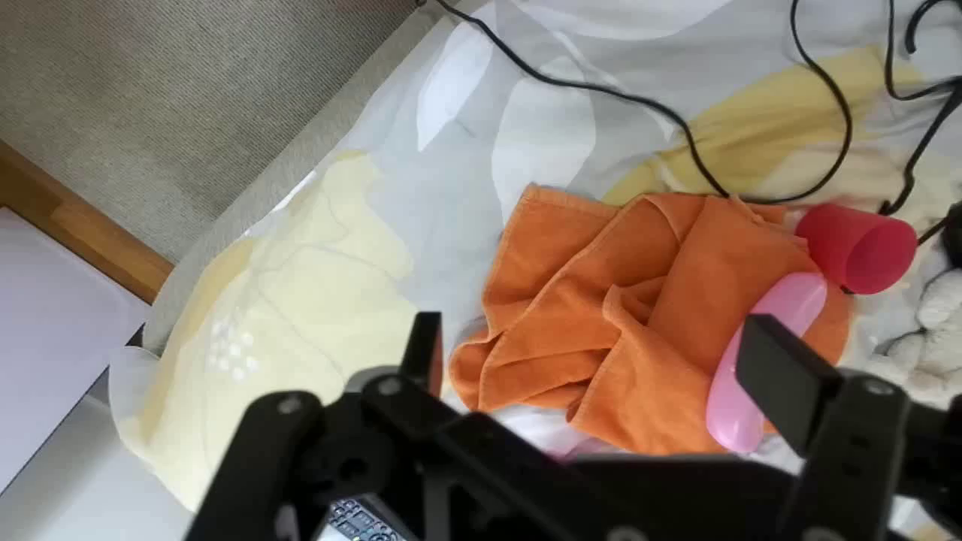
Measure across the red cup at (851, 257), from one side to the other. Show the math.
Physical size ≈ 7.2 cm
Edges: (845, 286), (862, 211)
Apparent size = √((862 - 845)² + (286 - 211)²) = 77 px
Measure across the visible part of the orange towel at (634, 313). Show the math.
Physical size ≈ 27.8 cm
Edges: (602, 439), (666, 194)
Apparent size = √((666 - 602)² + (439 - 194)²) = 253 px
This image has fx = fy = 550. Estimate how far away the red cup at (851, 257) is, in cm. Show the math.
Depth = focal length × physical size / apparent size = 550 × 7.2 / 77 = 51.4 cm
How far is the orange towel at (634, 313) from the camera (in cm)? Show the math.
Depth = focal length × physical size / apparent size = 550 × 27.8 / 253 = 60.4 cm
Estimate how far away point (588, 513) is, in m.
0.073
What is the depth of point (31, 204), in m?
1.118
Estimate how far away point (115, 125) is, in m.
1.058
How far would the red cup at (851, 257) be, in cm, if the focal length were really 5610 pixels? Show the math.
Depth = focal length × physical size / apparent size = 5610 × 7.2 / 77 = 524.6 cm
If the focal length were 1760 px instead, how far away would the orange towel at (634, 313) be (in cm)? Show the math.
Depth = focal length × physical size / apparent size = 1760 × 27.8 / 253 = 193.4 cm
